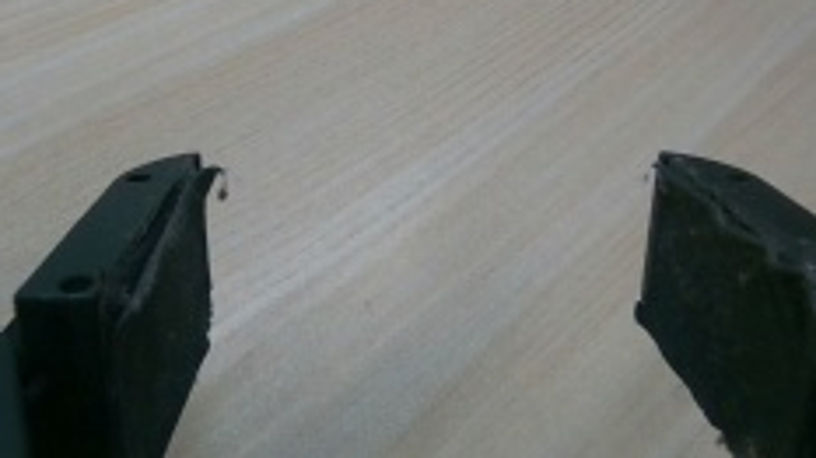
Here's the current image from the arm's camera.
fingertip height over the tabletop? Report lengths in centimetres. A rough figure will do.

Approximately 3 cm.

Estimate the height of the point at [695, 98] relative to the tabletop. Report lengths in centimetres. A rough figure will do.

Approximately 0 cm.

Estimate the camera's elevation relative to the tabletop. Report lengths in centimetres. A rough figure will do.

Approximately 12 cm.

